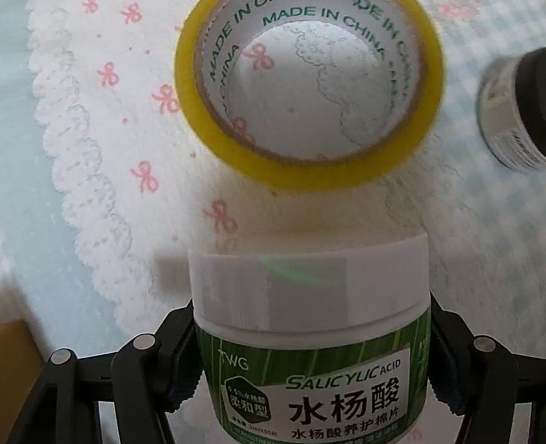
In this image, the small black-lidded cream jar at x=538, y=113 is behind the white screw lid at x=310, y=287 by roughly 0.021 m.
In this image, the depth of point x=160, y=127 is roughly 0.134 m.
Point x=492, y=294 sits deeper in the scene than point x=538, y=71, by 0.044 m.
The 3D distance between the small black-lidded cream jar at x=538, y=113 and the white screw lid at x=310, y=287 comes to 0.113 m.
The Euclidean distance from point x=99, y=381 to point x=154, y=226 measures 0.079 m.
The photo places point x=515, y=199 at a depth of 0.123 m.
Measured from the camera, point x=99, y=381 is 0.070 m away.
The photo places point x=154, y=226 at a depth of 0.136 m.
